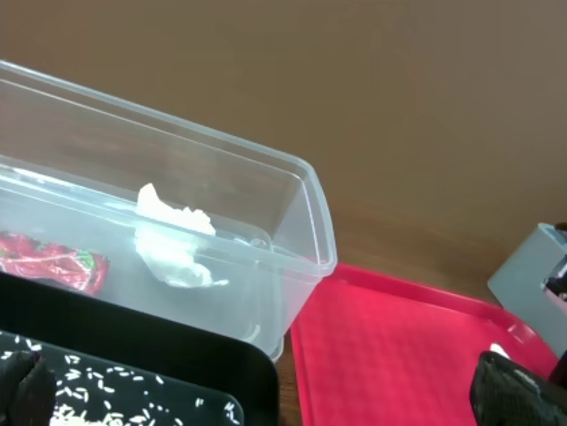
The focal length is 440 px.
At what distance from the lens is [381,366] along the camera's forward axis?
1.229 feet

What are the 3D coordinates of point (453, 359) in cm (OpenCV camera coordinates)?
(16.1, 13.9, 41.9)

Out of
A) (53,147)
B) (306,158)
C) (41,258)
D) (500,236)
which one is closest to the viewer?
(41,258)

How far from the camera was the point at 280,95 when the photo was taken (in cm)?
57.7

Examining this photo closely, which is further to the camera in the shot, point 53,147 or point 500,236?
point 500,236

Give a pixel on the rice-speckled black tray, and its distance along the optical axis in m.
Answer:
(121,343), 0.275 m

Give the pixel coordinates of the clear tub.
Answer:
(143, 115)

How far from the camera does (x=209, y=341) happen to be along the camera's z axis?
0.910ft

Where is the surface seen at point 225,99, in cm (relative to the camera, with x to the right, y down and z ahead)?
(-7.7, -14.9, 57.4)

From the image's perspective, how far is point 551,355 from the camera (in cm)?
46.3

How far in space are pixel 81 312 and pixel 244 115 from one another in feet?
1.250

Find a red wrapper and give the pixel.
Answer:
(14, 250)

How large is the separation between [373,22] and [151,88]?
0.954 feet

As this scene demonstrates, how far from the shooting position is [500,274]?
1.903 feet

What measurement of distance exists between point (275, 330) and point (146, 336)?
0.089m

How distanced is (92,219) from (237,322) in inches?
4.63

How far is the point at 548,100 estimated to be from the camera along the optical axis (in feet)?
1.980

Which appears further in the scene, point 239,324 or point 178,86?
point 178,86

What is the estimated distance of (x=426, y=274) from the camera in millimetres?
554

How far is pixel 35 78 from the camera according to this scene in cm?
37.8
